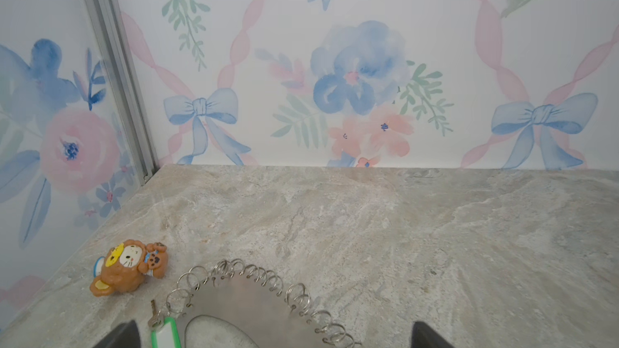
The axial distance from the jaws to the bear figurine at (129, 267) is 14.5 cm.
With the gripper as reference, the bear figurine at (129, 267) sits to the left.
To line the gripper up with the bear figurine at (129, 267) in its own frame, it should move 14.1 cm left and 11.2 cm down.
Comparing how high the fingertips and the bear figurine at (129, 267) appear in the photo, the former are lower.
